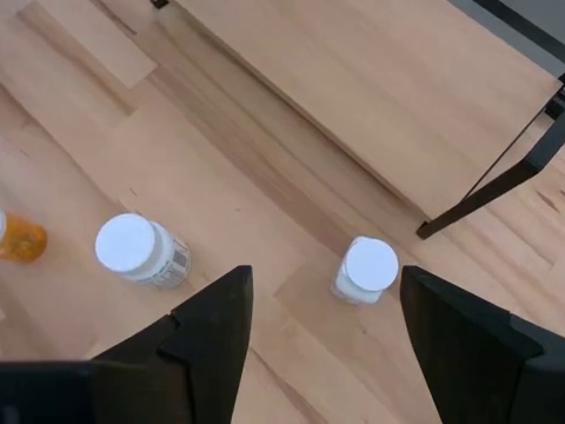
Depth reading at the point at (562, 191)? Give it in centimeters. Leave out the unit. 37.7
What distance is the point at (343, 342) from the camera at? Give it in centimeters. Leave out the unit. 34.4
i need the depth for the point at (251, 72)
Give it in centimeters. Leave out the unit. 42.5
If I drew a straight line from the point at (201, 260) to the point at (73, 258), how long would it be? Give it in centimeters. Leave out the unit. 12.4
Tell me the distance from the viewpoint to the point at (201, 260). Give it in centimeters. Leave out the unit. 36.8
quick q: the point at (273, 296) under 45 centimeters from the cam? Answer yes or no. yes
